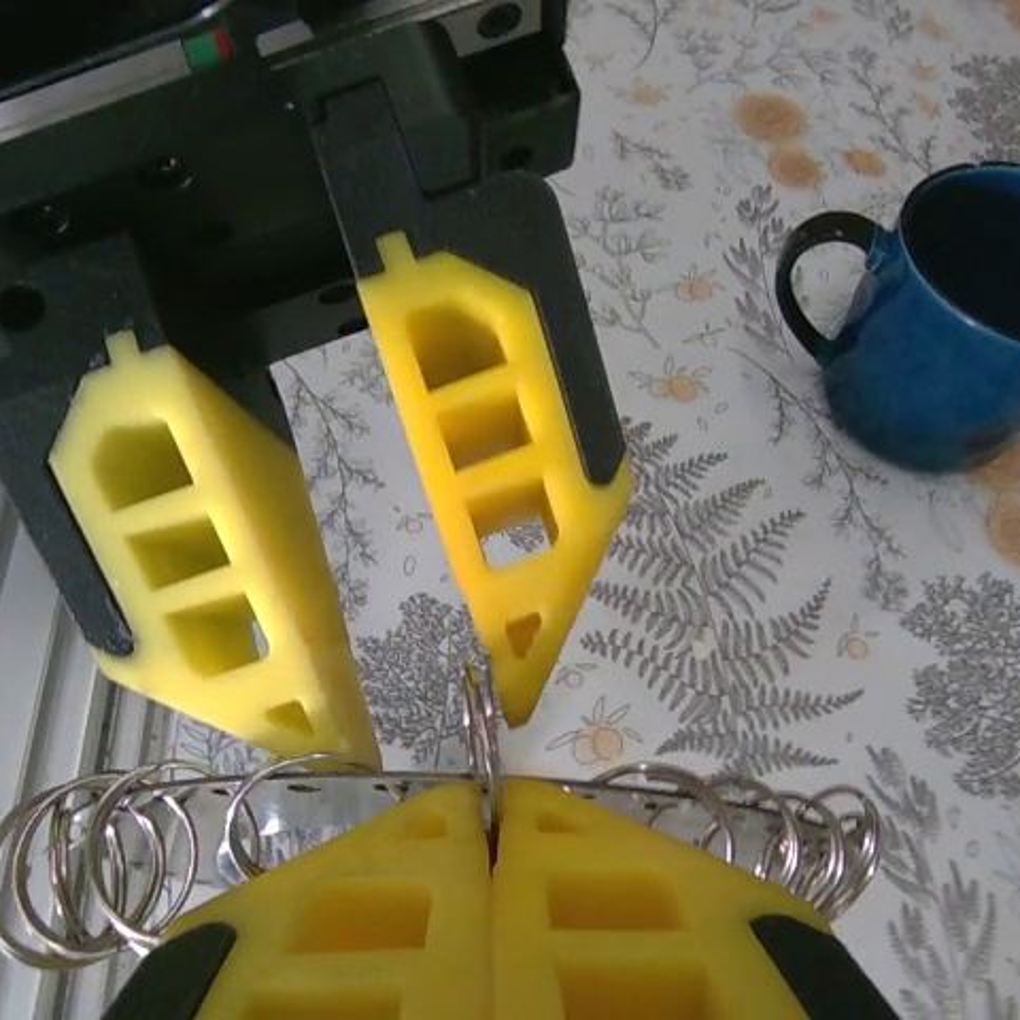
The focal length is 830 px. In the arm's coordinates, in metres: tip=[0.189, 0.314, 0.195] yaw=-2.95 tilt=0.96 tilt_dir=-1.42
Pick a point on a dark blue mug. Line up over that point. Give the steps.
Dark blue mug: pixel (1006, 287)
Where the gripper would land: (450, 927)
Error right in the picture ≈ 0.217 m
Error up in the picture ≈ 0.221 m
Picture right, in the arm's axes = (cos(yaw), sin(yaw)) = (cos(-2.95), sin(-2.95)) = (-0.982, -0.190)
Picture up, in the arm's axes = (-sin(yaw), cos(yaw)) = (0.190, -0.982)
Move = error right × picture right + error up × picture up = 0.217 × (-0.982, -0.190) + 0.221 × (0.190, -0.982) = (-0.171, -0.258) m
Target = tip + move = (0.189, 0.314) + (-0.171, -0.258) = (0.018, 0.056) m
Distance to move = √((-0.171)² + (-0.258)²) = 0.310 m
Already lined up (within 0.02 m)? 0.310 ≥ 0.02, so no
